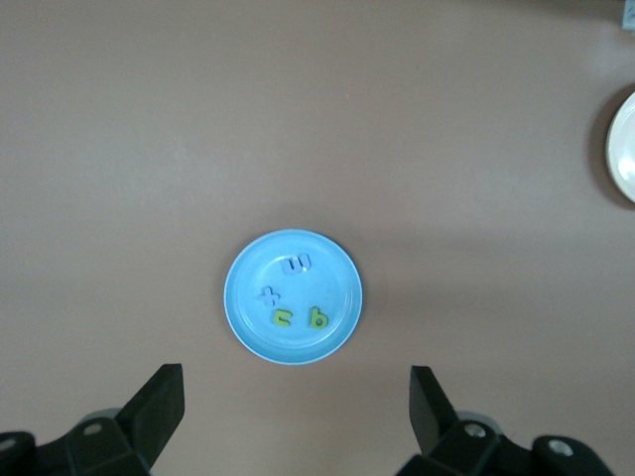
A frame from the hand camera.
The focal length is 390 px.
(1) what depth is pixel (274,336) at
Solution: 58.0 centimeters, roughly.
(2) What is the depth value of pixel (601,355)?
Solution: It's 62.1 centimeters away.
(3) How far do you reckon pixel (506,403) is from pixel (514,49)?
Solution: The distance is about 55.1 centimeters.
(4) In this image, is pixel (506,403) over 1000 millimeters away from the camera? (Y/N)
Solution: N
